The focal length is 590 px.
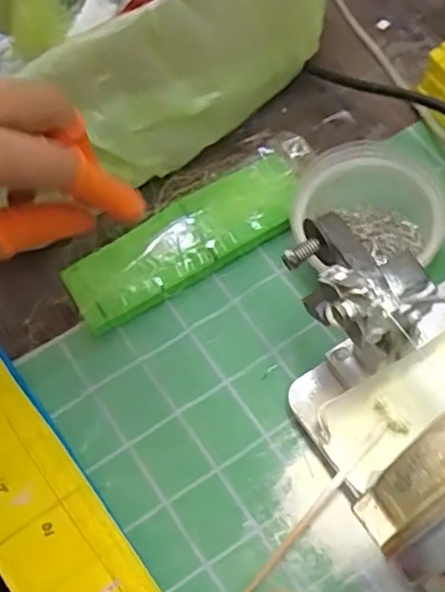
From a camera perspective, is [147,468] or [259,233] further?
[259,233]

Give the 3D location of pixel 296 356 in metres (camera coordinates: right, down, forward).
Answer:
(0.051, 0.042, 0.402)

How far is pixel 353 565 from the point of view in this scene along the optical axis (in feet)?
1.056

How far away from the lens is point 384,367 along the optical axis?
13.20 inches

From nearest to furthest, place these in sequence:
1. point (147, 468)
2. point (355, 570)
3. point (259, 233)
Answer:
point (355, 570), point (147, 468), point (259, 233)

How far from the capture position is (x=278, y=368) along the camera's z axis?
400 mm

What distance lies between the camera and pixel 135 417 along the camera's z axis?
0.395 m

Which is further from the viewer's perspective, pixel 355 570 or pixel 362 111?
pixel 362 111

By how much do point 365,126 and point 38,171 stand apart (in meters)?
0.267

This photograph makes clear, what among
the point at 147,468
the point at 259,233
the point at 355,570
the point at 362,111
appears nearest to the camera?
the point at 355,570

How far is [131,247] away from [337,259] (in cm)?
20.3

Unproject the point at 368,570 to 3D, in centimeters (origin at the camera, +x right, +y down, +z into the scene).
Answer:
(8.6, 16.3, 31.8)

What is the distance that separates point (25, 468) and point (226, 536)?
0.129m

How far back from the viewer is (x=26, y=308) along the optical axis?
0.455 m

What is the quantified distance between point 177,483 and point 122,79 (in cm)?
25.2

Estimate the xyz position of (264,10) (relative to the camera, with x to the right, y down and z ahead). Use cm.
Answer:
(3.2, -17.3, 43.2)

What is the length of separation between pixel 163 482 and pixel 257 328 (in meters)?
0.121

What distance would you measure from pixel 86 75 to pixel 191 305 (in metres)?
0.145

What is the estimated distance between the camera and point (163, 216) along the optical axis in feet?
1.500

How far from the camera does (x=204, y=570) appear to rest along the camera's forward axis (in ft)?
1.106

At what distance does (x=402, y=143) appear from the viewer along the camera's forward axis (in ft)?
1.520

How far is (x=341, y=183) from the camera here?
0.415 m
